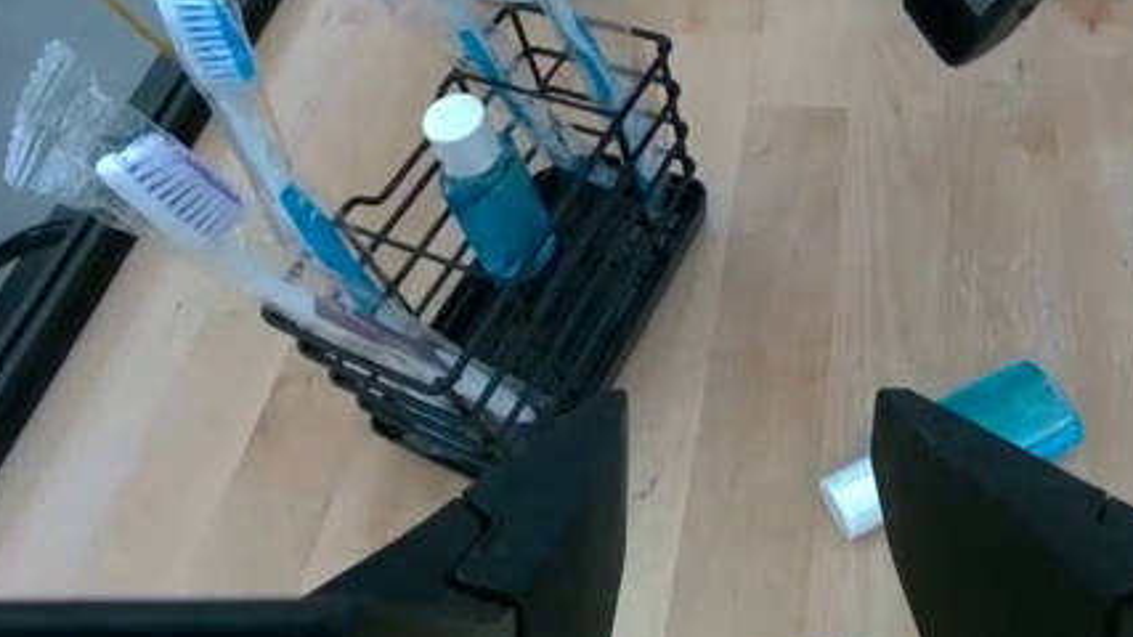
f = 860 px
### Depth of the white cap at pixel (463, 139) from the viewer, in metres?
About 0.296 metres.

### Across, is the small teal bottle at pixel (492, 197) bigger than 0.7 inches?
Yes.

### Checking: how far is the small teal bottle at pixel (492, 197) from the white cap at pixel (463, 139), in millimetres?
~32 millimetres

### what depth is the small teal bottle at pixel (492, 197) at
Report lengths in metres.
Close to 0.322 metres.

